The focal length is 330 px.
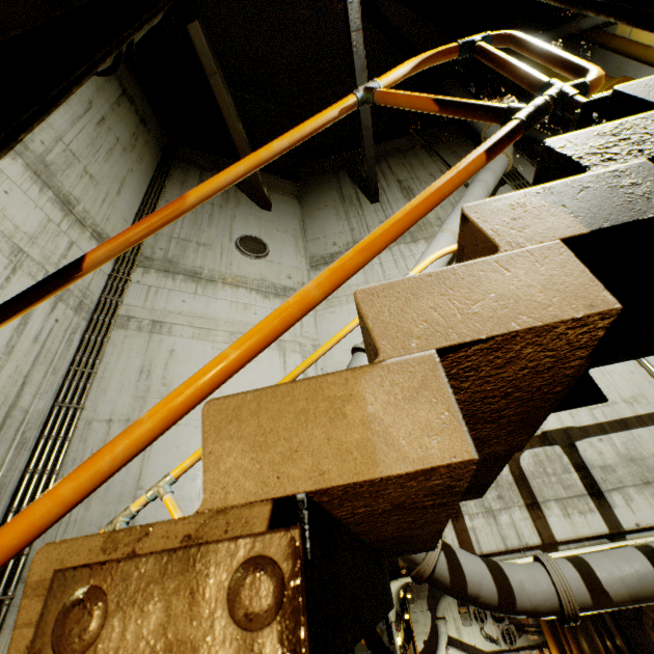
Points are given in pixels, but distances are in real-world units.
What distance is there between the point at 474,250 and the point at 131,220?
7.88 m

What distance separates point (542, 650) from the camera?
15.8m

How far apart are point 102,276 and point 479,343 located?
6.73 m

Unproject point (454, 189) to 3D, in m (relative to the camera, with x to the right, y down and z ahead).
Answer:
(0.49, -0.53, 1.28)

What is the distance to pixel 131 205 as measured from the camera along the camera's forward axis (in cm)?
719

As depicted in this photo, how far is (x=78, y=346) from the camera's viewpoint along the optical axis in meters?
5.03

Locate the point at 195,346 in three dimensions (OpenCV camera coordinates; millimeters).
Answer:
(-2302, 336, 5846)

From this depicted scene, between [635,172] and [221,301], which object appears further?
[221,301]

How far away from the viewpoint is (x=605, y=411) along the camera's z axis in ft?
16.8

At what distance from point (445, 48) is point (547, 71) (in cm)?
894

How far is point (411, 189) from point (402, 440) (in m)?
10.3

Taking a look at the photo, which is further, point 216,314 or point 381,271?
point 381,271

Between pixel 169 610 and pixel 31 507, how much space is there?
0.55 m

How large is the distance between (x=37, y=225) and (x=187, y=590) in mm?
6125

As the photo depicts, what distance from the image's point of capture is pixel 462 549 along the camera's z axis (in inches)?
161

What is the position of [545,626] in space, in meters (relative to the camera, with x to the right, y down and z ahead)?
(10.46, 14.32, 15.92)

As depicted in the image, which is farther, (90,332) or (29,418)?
(90,332)

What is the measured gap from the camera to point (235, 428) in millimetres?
723

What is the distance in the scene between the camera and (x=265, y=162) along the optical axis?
1.80m

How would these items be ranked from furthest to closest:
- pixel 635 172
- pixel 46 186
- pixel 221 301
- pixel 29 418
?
pixel 221 301, pixel 46 186, pixel 29 418, pixel 635 172

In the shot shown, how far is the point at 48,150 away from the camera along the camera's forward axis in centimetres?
531

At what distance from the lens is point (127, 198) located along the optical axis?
7092 millimetres

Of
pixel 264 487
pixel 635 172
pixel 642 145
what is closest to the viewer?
pixel 264 487
